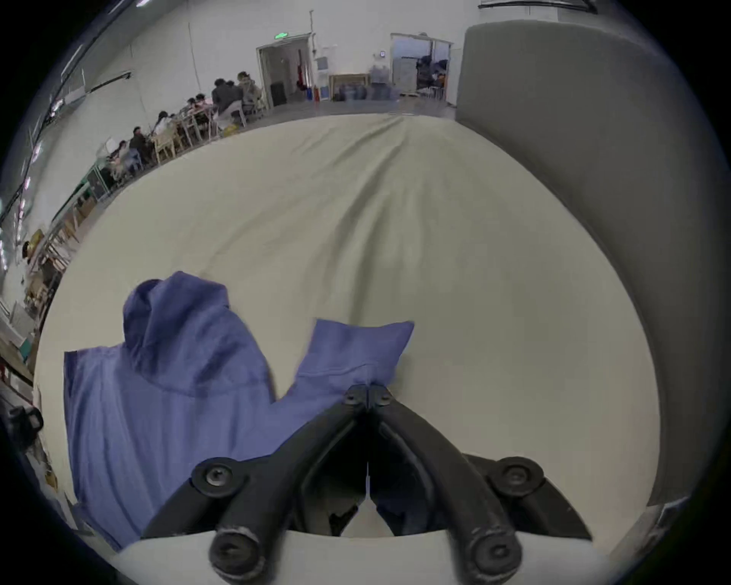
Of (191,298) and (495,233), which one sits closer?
(191,298)

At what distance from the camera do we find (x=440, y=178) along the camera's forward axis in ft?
1.142

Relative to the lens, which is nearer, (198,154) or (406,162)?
(406,162)

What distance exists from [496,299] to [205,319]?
1.035 feet

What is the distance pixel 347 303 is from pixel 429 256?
0.110 meters

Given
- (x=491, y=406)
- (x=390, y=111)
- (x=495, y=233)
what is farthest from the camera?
(x=390, y=111)

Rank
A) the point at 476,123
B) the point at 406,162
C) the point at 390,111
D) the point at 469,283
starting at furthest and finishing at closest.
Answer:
the point at 390,111 → the point at 476,123 → the point at 406,162 → the point at 469,283

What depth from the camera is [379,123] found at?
59.8 centimetres

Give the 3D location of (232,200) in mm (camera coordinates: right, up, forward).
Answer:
(-245, 169, 325)

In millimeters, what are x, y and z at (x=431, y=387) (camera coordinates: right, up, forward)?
(54, -78, 161)

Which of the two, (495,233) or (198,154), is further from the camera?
(198,154)

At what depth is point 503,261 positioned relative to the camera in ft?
0.773

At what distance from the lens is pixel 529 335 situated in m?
0.182

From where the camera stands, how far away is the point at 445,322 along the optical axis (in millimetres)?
194

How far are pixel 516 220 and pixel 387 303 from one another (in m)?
0.273

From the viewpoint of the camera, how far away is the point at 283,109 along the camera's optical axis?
3930mm

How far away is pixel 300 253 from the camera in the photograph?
0.243 meters

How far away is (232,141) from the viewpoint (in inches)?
24.88

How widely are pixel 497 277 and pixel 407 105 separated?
18.269ft

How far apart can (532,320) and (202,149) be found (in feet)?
4.169

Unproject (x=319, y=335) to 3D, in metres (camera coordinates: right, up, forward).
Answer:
(-0.040, -0.037, 0.184)

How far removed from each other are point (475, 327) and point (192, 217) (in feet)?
1.606

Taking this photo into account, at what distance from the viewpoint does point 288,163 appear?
39.8 centimetres
